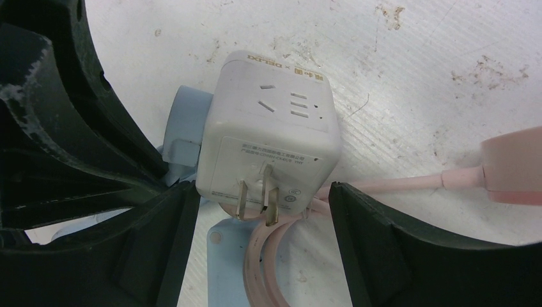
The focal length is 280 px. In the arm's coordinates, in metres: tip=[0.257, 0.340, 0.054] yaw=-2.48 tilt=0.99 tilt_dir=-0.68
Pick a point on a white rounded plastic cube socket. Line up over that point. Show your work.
White rounded plastic cube socket: at (271, 125)
Spot straight below the gripper: (263, 187)
Gap right in the picture ≈ 0.018 m
Gap up in the picture ≈ 0.025 m
Picture right, in the arm's axes = (cos(yaw), sin(yaw)) = (cos(-2.48), sin(-2.48)) = (-0.789, -0.614)
Picture up, in the arm's axes = (-sin(yaw), cos(yaw)) = (0.614, -0.789)
Move = gap right × picture right + gap up × picture up = 0.018 × (-0.789, -0.614) + 0.025 × (0.614, -0.789) = (0.001, -0.031) m
Goal = tip + move = (0.257, 0.340) + (0.001, -0.031) = (0.258, 0.309) m
Length of the move = √(0.001² + (-0.031)²) = 0.031 m
Already lined up (within 0.02 m)? 0.031 ≥ 0.02, so no
